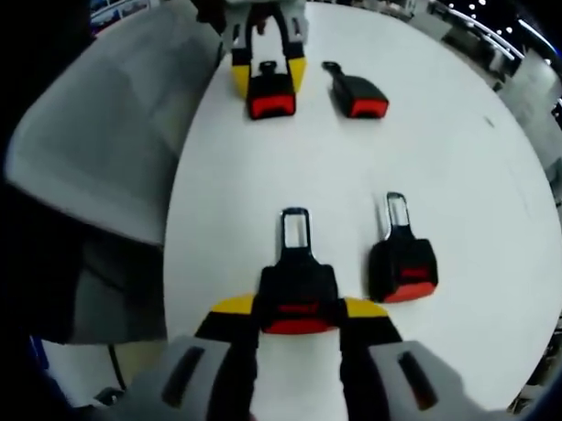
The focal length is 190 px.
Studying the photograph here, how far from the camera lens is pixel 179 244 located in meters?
0.146

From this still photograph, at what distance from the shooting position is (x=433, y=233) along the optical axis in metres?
0.137

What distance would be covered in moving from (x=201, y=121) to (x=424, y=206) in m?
0.260

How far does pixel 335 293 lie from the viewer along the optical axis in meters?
0.109

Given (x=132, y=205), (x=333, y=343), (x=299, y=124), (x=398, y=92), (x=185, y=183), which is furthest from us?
(x=398, y=92)

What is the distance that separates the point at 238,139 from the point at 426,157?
209mm

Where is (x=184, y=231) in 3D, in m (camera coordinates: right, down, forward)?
(-0.083, 0.017, 0.151)

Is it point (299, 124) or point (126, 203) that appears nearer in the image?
point (126, 203)

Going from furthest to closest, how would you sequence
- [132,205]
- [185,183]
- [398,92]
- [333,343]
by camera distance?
[398,92] → [185,183] → [132,205] → [333,343]

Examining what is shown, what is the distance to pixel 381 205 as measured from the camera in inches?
5.92

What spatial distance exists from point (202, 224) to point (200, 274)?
0.134ft

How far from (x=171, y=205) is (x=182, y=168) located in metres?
0.040

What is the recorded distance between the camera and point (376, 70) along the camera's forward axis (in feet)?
0.810

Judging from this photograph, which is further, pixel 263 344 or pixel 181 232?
pixel 181 232

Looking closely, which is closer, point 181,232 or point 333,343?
point 333,343

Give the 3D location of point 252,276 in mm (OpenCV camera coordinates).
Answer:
(-21, 48, 135)

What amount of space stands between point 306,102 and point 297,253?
0.175m

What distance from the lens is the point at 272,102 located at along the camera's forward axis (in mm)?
175

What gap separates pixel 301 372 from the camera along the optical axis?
0.104 metres

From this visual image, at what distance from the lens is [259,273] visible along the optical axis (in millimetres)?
135

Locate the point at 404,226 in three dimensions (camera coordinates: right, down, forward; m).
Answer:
(0.097, 0.012, 0.130)

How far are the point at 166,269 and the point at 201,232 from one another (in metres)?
0.047

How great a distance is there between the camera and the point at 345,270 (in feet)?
0.435
